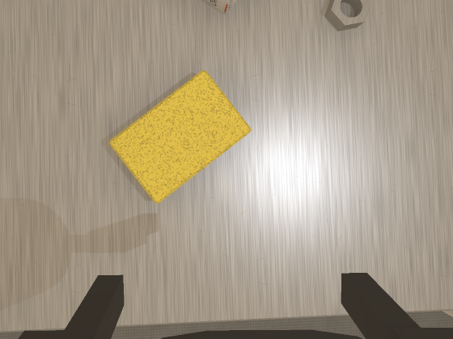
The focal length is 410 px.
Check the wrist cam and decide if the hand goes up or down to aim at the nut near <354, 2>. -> Up.
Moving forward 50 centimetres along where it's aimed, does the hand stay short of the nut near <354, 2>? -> No.
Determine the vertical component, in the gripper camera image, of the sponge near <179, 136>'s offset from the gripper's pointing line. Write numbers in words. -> Up four centimetres.
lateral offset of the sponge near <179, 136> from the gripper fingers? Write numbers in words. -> Left three centimetres.
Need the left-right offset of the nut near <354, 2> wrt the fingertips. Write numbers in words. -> Right thirteen centimetres.
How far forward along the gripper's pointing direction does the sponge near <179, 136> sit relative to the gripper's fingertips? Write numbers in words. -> Twenty centimetres.
